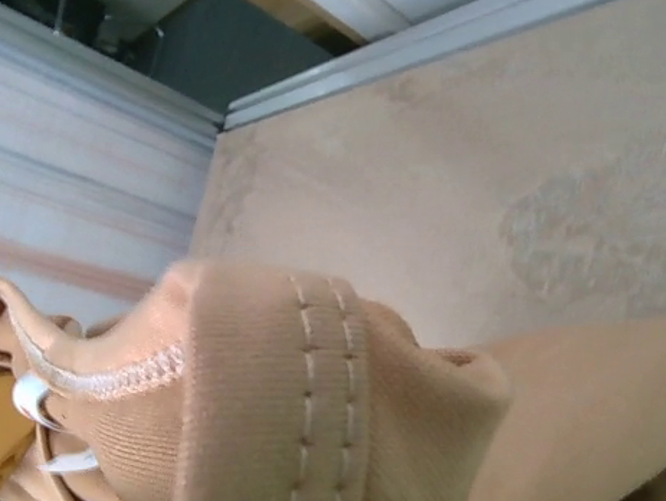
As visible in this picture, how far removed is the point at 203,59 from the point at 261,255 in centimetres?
256.1

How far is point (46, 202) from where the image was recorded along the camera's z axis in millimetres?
665

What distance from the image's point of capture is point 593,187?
0.349m

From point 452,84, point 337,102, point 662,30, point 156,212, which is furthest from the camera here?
point 156,212

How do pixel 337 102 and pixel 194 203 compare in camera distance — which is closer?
pixel 337 102

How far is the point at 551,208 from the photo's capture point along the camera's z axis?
0.365m

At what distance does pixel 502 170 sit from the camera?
0.401m

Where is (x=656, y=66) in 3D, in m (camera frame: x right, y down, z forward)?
(0.183, -0.104, 0.344)

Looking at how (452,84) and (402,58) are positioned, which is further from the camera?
(402,58)

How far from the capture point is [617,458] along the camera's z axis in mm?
238

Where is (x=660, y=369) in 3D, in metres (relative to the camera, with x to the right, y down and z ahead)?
(0.140, 0.051, 0.252)

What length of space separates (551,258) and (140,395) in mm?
329

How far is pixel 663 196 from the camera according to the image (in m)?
0.319

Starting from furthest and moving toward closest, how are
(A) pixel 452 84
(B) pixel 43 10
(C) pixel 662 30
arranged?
(B) pixel 43 10
(A) pixel 452 84
(C) pixel 662 30

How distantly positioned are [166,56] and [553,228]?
3.400 m

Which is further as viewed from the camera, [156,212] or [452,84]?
[156,212]

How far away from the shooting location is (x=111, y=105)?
713 mm

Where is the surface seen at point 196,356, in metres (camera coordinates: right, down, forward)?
(-0.013, 0.010, 0.053)

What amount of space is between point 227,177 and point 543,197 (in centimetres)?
42.4

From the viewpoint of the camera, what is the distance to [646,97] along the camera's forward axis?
0.343 metres

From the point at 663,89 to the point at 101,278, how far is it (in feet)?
2.042

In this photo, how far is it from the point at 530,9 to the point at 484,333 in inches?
9.26

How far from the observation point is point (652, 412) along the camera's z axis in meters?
0.244
